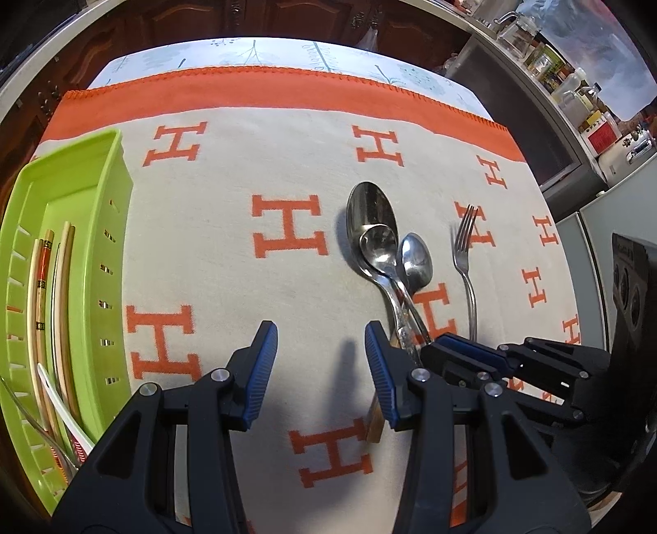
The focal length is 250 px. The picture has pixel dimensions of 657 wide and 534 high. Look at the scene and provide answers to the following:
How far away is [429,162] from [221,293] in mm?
217

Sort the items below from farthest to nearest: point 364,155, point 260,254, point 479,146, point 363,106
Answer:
point 479,146
point 363,106
point 364,155
point 260,254

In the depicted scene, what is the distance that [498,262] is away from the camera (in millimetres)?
203

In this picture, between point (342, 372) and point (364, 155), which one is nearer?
point (342, 372)

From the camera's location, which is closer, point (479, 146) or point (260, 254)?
point (260, 254)

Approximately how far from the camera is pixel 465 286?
0.591 feet

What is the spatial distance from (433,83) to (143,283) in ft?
1.542

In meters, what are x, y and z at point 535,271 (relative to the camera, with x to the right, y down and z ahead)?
(0.251, 0.016, 0.217)

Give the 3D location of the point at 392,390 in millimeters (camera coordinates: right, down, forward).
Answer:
(23, 44, 73)

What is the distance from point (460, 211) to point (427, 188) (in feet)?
0.132

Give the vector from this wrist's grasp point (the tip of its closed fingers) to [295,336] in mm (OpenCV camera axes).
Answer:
(-15, 10, 10)

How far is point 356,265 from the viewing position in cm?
16.4

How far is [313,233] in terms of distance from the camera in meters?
0.164

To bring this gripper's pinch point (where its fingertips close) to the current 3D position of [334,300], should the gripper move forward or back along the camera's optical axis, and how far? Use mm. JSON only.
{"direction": "forward", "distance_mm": 22}

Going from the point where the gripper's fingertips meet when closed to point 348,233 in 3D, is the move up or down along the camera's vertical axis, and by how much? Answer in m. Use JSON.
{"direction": "up", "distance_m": 0.050}

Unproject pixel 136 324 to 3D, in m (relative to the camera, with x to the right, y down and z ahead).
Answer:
(-0.111, 0.040, 0.118)

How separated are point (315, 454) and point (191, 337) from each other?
0.101 m

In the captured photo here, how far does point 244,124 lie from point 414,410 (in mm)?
219

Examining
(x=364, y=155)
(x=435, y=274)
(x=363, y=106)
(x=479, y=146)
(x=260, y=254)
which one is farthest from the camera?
(x=479, y=146)

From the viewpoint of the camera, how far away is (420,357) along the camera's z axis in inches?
5.86

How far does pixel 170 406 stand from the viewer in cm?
6.3

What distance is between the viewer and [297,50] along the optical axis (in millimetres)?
258

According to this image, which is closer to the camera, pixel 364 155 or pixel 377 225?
pixel 377 225

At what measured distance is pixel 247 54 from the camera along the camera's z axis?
235 mm

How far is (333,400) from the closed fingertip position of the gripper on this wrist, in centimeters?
5.0

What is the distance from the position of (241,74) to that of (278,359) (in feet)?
0.886

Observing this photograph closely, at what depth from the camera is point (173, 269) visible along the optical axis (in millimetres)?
135
